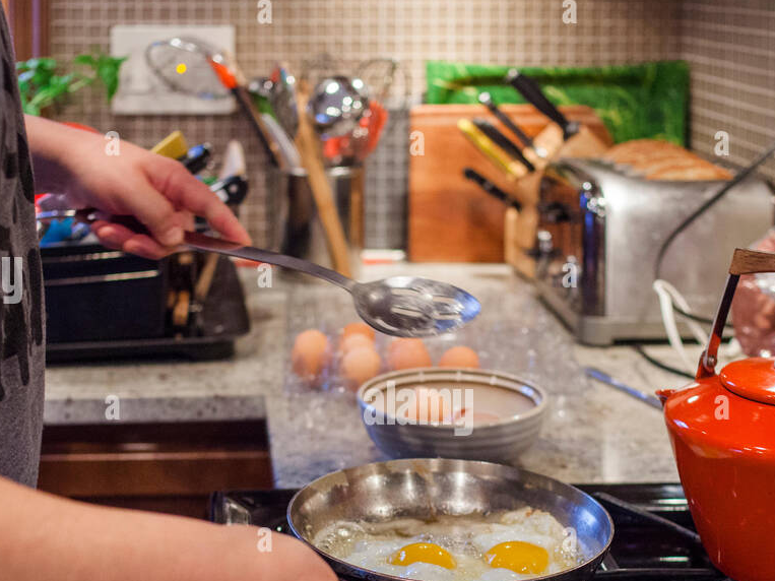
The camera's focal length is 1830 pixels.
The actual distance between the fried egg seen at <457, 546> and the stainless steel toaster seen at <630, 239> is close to 0.70m.
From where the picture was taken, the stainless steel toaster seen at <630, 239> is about 1.99m away.
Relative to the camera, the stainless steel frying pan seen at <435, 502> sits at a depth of 1.46m.
